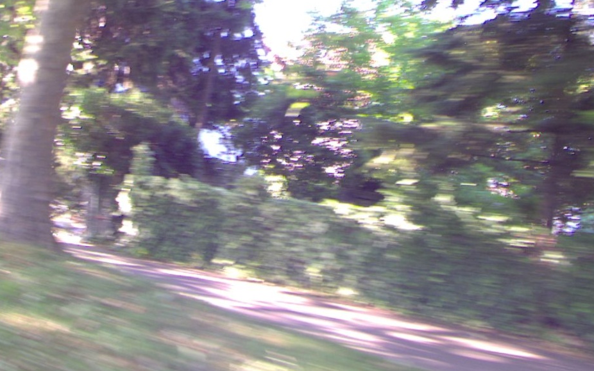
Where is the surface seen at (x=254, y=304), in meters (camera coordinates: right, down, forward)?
(-0.65, 1.71, 9.45)

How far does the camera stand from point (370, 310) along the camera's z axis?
10.5 metres

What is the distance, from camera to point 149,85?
1663 centimetres

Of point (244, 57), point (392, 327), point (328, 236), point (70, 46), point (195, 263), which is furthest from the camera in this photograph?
point (244, 57)

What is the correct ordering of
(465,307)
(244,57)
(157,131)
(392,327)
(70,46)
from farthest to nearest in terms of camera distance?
1. (244,57)
2. (157,131)
3. (465,307)
4. (392,327)
5. (70,46)

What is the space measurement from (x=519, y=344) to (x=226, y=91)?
15.1 m

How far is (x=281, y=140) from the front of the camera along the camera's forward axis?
19251 millimetres

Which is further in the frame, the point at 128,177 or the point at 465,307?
the point at 128,177

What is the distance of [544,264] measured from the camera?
1003 cm

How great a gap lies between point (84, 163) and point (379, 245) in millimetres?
6994

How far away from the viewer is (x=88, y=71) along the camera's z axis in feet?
53.0

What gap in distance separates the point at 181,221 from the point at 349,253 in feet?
11.8

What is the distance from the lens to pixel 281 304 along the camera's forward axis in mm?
9738

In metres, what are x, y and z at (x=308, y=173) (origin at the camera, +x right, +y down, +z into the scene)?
(0.32, -0.34, 18.78)

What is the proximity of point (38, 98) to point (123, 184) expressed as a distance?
6.54m

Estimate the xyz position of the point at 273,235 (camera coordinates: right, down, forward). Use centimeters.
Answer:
(-46, 90, 1186)

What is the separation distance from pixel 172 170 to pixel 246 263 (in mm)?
3489

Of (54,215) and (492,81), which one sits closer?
(54,215)

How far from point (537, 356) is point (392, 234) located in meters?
2.96

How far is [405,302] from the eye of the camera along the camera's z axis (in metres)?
10.6

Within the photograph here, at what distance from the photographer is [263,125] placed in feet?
64.5

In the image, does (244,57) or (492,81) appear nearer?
(492,81)

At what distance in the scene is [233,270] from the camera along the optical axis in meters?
11.9
